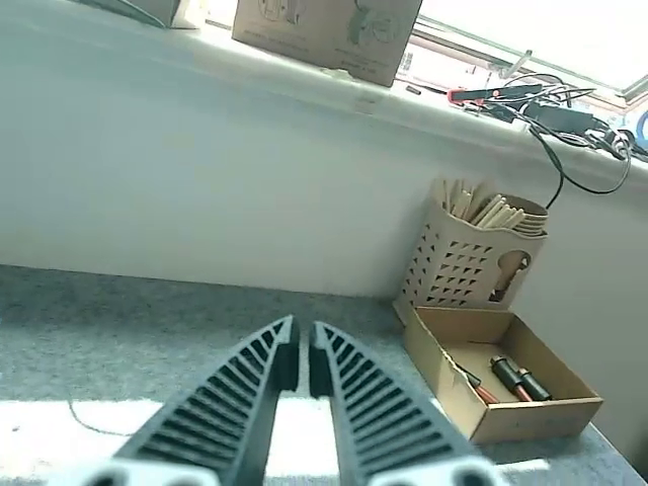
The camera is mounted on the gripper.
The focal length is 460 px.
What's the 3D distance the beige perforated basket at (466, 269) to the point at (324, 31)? Around 30.1 cm.
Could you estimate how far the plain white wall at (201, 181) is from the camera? Around 47.6 cm.
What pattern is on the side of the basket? It has rows of small triangular holes.
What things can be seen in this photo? Basket, utensils, cardboard boxes, cables, window ledge, wall, gripper
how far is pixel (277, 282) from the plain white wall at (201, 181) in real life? Around 15.7 cm.
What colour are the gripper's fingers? The gripper's fingers are dark grey or black.
